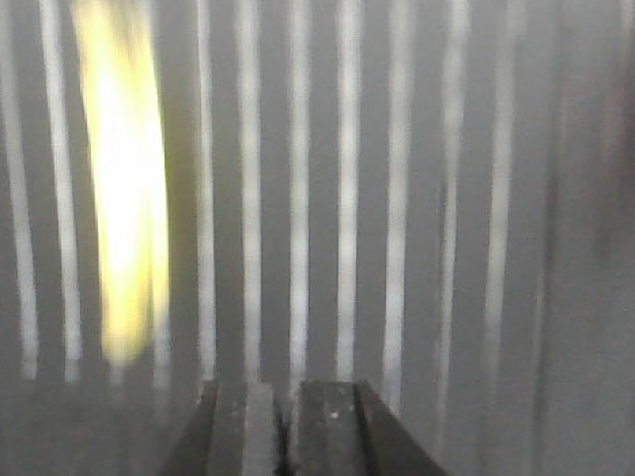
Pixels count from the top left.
[request] Depth to the spot at (626, 131), please.
[reply] 22.6 cm, roughly.
[request] How far from the camera would you say the spot at (21, 467) is?
[reply] The spot at (21, 467) sits about 23.9 cm away.
[request] Estimate how far from the lens the spot at (45, 235) is.
[reply] Around 22.5 cm.
[request] Please report the distance between the lens and the spot at (328, 267).
[reply] That's 22.3 cm.
[request] What is the depth value of the spot at (71, 269)?
[reply] 22.6 cm.
[request] Give the depth of the spot at (630, 180) relative to the camera.
[reply] The spot at (630, 180) sits about 23.1 cm away.
[request] Tell me how far it is between the spot at (125, 433) and the spot at (45, 235).
[reply] approx 7.5 cm
